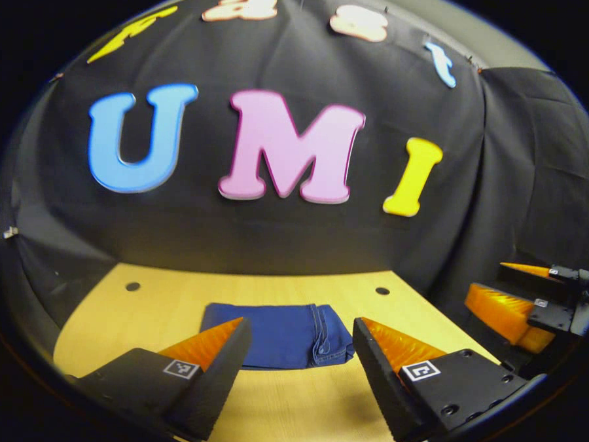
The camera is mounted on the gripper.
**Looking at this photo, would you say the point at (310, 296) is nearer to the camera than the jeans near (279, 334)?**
No

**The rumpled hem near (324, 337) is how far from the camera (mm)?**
399 mm

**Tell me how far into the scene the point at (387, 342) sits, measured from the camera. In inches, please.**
3.6 in

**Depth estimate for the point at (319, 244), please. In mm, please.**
593 mm

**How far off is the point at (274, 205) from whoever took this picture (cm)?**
51.8 cm

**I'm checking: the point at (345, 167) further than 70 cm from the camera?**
No

